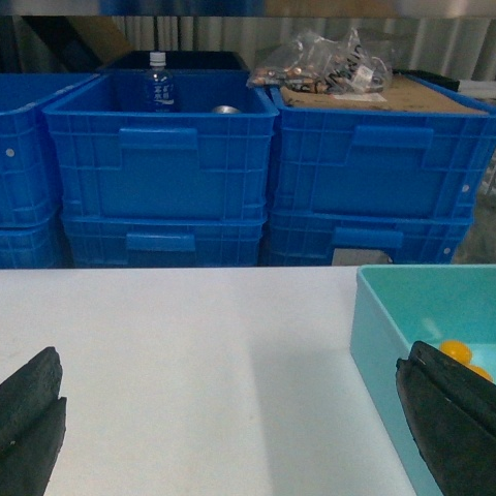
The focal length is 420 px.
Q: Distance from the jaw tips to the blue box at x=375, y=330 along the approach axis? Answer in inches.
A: 8.6 inches
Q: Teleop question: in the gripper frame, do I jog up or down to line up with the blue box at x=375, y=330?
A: Down
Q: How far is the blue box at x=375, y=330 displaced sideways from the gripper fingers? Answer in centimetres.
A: Right 15.4 centimetres
